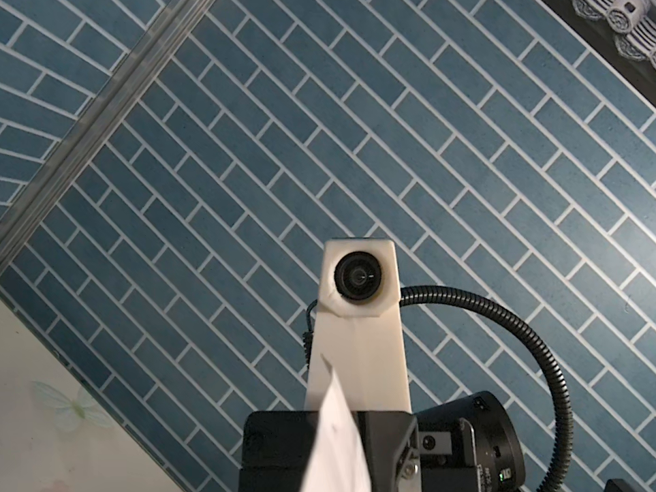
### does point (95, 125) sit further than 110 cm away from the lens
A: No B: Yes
A

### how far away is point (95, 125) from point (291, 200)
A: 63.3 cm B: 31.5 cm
B

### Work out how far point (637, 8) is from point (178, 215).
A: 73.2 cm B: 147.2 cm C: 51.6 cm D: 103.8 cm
A

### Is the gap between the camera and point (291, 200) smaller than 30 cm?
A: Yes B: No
B

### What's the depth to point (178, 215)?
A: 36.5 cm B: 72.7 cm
B

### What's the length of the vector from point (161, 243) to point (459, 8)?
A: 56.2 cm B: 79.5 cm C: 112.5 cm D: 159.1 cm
A

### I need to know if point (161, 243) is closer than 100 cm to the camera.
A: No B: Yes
B

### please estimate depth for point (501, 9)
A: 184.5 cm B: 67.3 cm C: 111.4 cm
B

